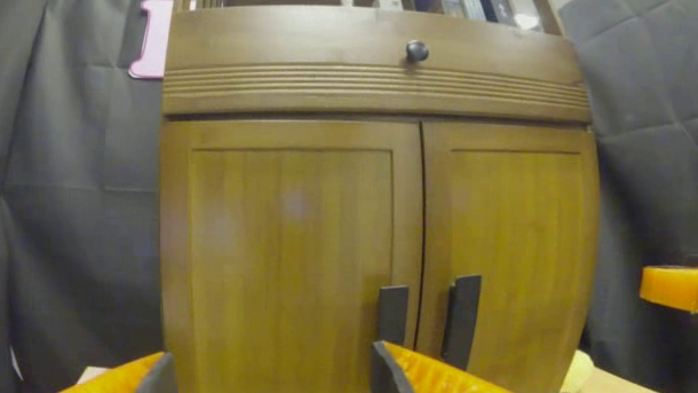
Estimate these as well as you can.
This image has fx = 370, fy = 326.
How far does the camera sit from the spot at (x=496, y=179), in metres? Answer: 0.417 metres
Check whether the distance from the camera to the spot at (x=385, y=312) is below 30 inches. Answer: Yes
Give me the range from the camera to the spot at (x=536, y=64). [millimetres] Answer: 430 millimetres
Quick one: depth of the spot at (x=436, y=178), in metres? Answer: 0.400 metres
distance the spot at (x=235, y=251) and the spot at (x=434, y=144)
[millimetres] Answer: 252 millimetres
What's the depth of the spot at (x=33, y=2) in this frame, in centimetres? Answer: 66.0 centimetres
